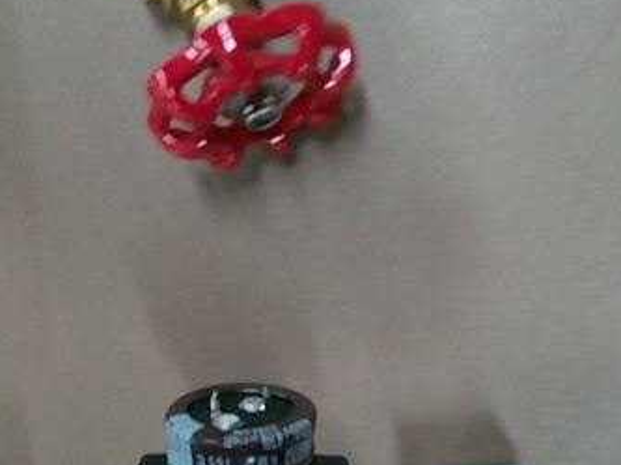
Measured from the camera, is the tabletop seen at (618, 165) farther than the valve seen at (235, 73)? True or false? true
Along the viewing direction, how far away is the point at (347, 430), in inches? about 7.8 inches
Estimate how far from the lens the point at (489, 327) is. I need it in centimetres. about 18.9 centimetres
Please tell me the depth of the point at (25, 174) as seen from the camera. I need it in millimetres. about 213 millimetres
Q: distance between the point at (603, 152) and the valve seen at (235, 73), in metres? about 0.094 metres
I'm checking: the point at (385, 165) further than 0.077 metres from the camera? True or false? true
